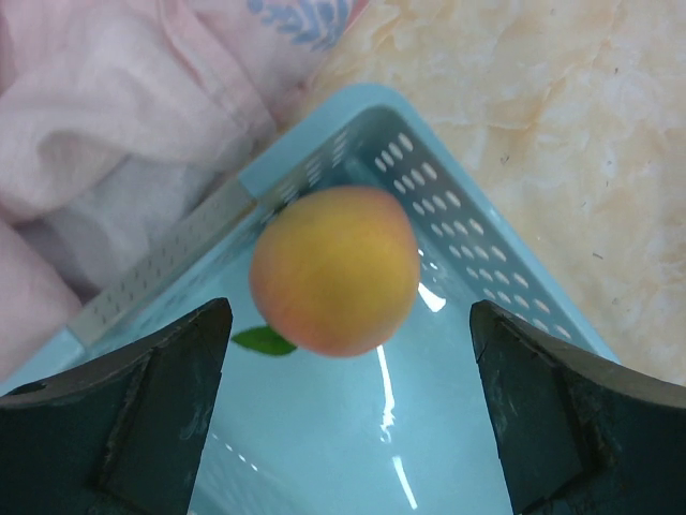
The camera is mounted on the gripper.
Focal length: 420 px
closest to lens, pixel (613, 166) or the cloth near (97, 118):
cloth near (97, 118)
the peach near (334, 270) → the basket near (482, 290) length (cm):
10.2
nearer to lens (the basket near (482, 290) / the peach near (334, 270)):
peach
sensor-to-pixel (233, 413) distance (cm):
23.4
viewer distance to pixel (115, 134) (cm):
16.3
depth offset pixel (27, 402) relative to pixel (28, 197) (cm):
-10.5
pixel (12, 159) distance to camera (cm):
16.2
